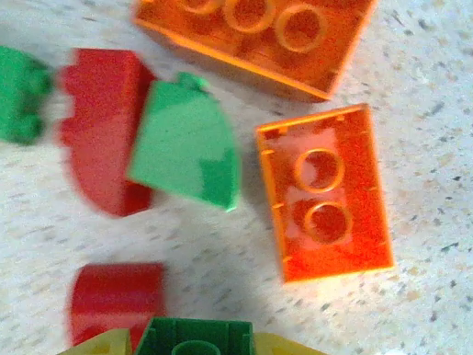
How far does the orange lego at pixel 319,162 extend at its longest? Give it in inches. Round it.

2 in.

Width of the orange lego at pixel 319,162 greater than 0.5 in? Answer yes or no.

Yes.

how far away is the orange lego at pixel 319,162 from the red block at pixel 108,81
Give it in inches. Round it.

3 in.

